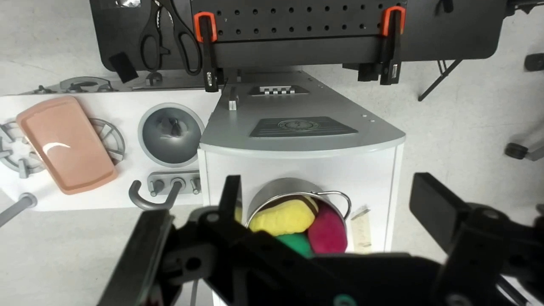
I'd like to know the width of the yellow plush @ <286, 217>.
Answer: 4.2 cm
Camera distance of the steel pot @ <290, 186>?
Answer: 37.5 cm
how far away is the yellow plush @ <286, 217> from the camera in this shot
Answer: 34.9 cm
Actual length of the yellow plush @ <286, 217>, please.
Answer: 7.9 cm
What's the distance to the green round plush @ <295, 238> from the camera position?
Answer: 36.0 cm
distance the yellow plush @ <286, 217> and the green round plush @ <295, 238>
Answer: 3.1 cm
